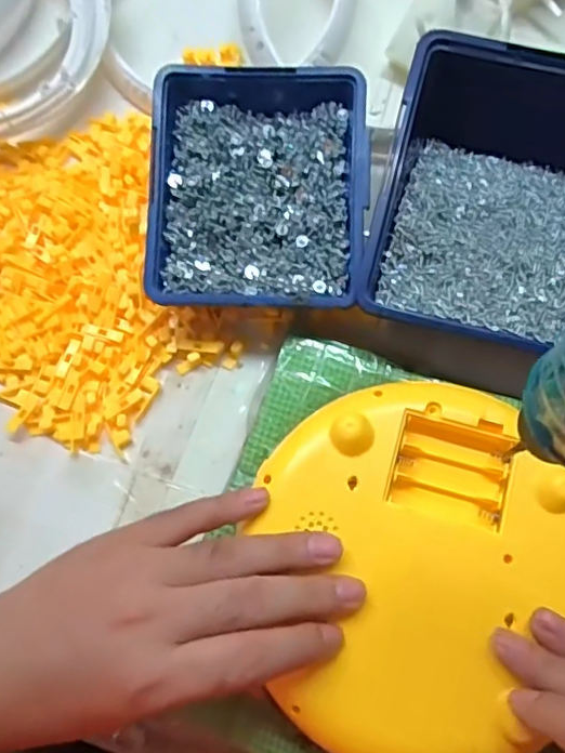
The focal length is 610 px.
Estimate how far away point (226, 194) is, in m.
0.330
